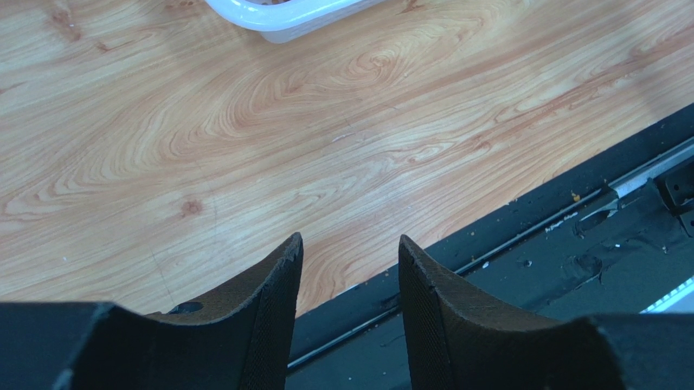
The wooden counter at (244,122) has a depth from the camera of 28.7 cm.
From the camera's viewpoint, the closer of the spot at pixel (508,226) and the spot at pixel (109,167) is the spot at pixel (109,167).
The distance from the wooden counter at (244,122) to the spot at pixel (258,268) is 20.9 cm.
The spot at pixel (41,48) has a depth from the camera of 26.2 cm.
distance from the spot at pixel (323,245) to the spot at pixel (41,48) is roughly 26.1 cm
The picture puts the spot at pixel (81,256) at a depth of 25.8 cm.
